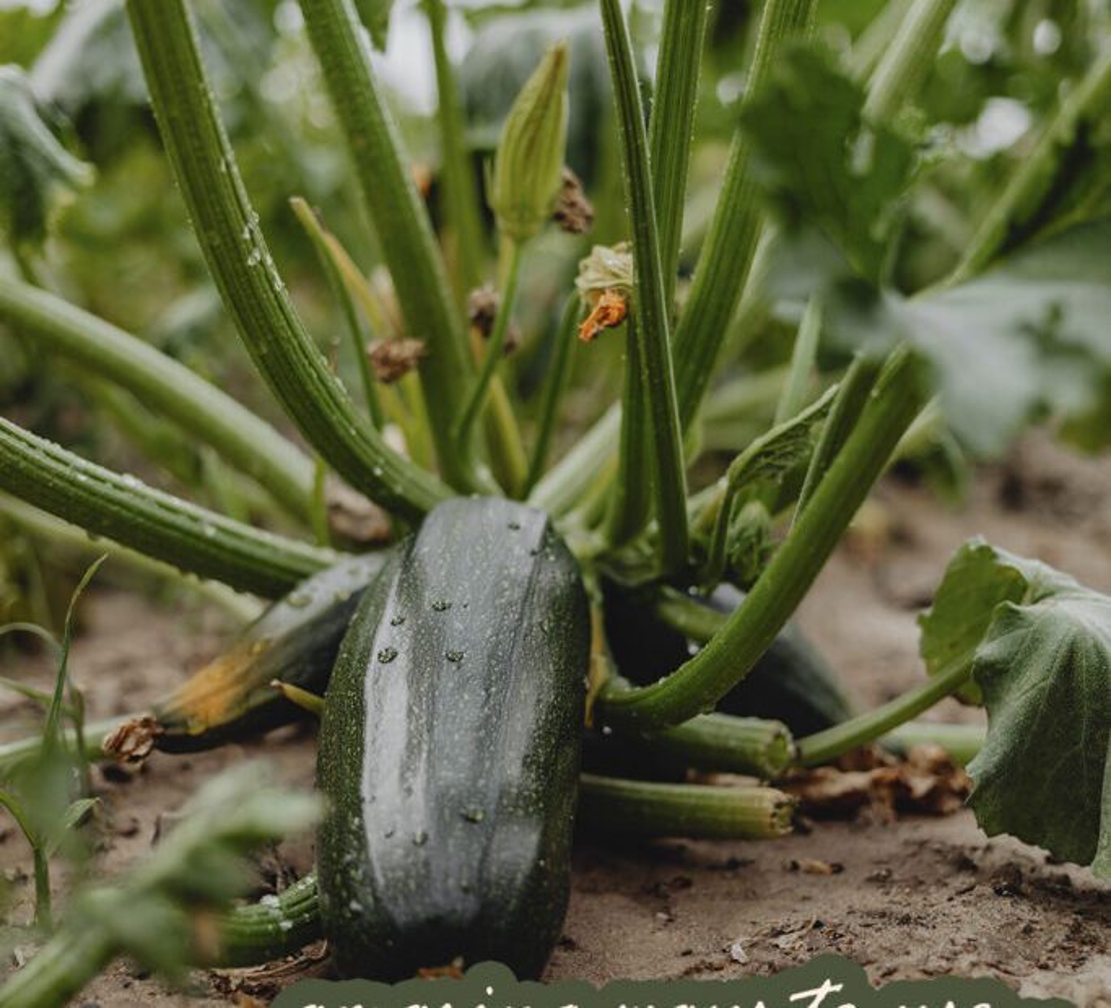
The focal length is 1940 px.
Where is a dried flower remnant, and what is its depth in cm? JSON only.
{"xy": [605, 288], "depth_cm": 74.9}
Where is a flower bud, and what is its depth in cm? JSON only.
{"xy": [532, 150], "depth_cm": 84.6}
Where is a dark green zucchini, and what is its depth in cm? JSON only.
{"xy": [454, 748], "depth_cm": 68.9}
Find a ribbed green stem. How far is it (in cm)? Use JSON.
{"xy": [784, 566], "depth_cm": 67.5}
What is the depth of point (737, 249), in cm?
78.7
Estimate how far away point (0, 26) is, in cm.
109.0
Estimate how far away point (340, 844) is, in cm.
67.9
